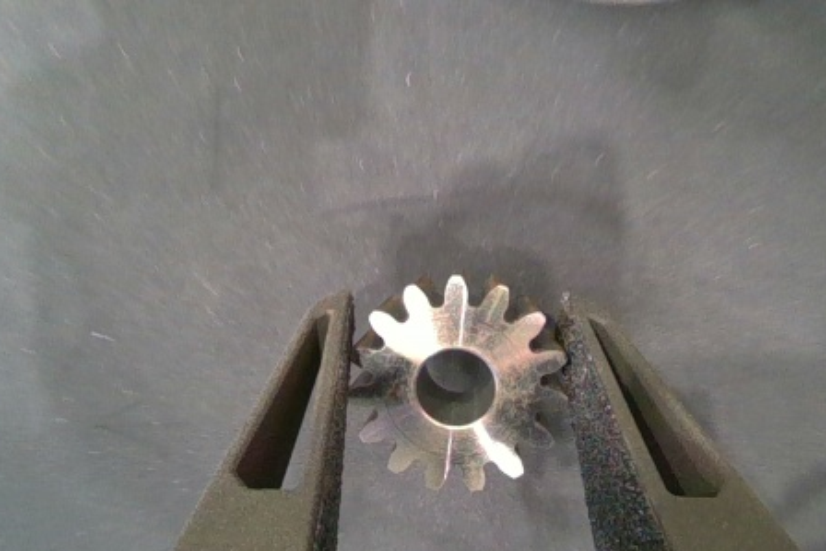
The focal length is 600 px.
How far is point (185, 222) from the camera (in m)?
0.152
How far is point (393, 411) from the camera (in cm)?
12.5
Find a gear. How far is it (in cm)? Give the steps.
Position in the image: (430, 411)
Edge pixels: (455, 468), (465, 284)
Span in the image = √((465 − 455)² + (468 − 284)²) = 184 px
Real span ≈ 3.9 cm
Distance from the camera = focal length × real span / span in the image = 600 × 3.9 / 184 = 12.7 cm
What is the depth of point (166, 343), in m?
0.158
